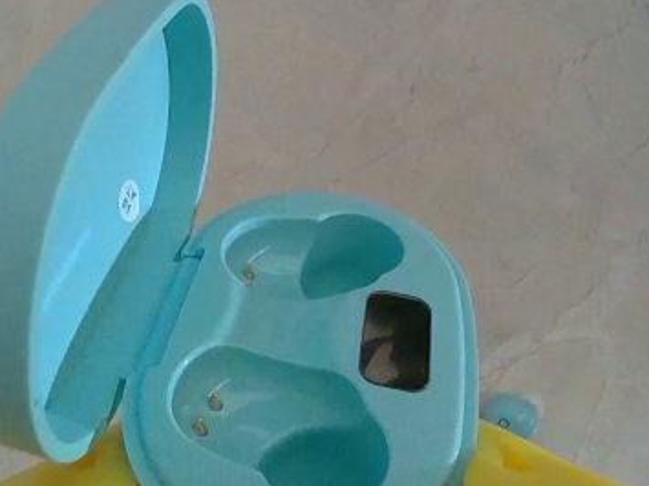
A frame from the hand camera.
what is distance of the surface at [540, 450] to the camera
8.0 centimeters
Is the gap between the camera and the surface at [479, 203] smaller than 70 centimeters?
yep
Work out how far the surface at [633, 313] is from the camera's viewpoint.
35.7 centimeters
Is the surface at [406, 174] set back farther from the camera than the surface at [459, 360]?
yep
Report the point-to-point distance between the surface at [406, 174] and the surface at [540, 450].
29.0 centimeters
